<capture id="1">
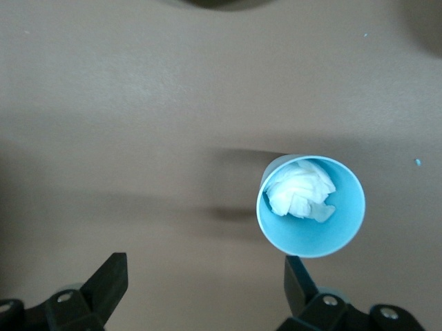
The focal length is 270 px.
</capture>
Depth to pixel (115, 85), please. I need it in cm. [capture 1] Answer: 25.9 centimetres
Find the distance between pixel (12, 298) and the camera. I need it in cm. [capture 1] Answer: 30.7 centimetres
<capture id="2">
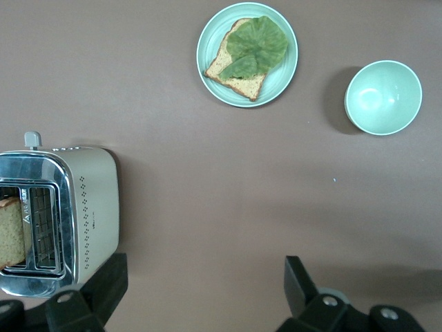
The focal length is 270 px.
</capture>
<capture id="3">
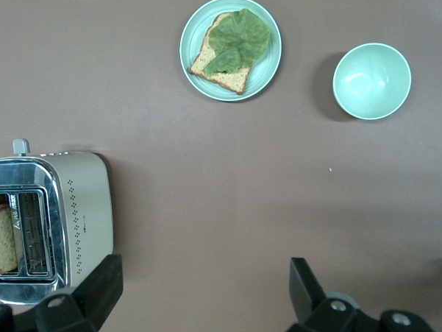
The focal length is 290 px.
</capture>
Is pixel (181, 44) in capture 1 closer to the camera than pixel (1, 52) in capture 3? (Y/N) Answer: Y
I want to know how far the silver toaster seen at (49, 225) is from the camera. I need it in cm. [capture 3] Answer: 46.6 centimetres
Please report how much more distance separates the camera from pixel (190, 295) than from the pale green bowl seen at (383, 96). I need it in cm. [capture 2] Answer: 9.6 centimetres
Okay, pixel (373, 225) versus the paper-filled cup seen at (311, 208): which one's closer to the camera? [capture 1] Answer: the paper-filled cup seen at (311, 208)
